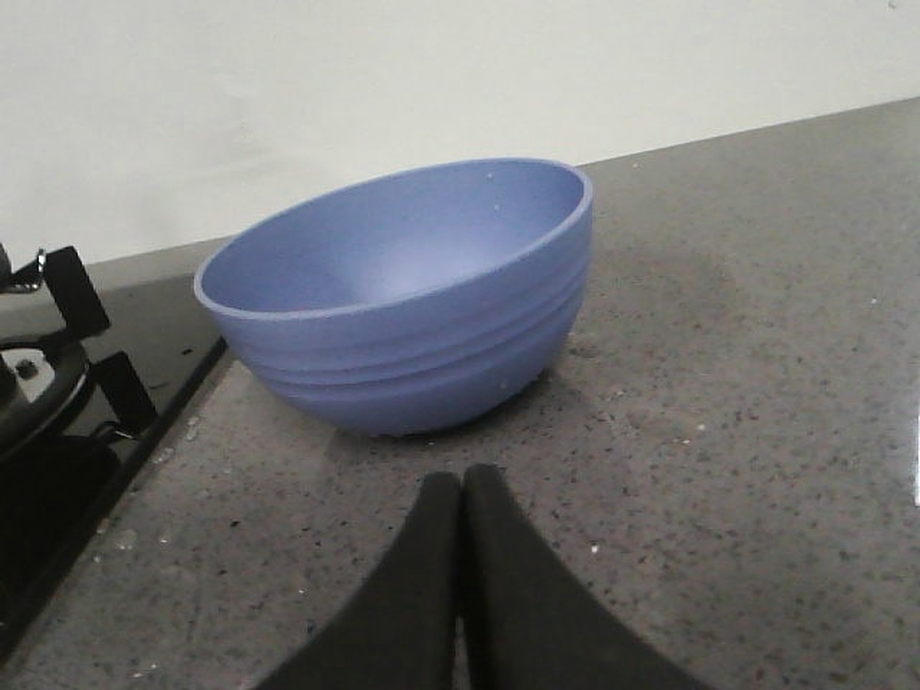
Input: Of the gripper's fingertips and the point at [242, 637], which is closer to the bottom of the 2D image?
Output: the point at [242, 637]
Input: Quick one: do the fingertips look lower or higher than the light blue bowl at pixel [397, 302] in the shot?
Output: lower
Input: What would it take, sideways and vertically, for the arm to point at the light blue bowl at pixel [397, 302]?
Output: left by 1.9 centimetres, up by 0.9 centimetres
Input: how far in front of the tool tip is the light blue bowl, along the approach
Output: approximately 9.0 centimetres
